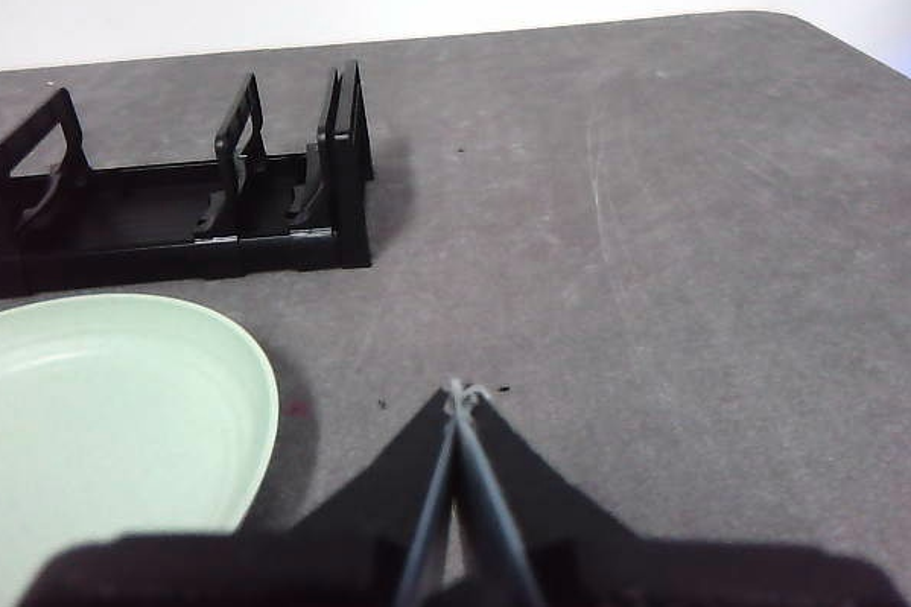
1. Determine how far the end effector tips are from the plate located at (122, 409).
Approximately 0.22 metres.
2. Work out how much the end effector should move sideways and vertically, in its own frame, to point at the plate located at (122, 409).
Left: 0.15 metres and down: 0.09 metres.
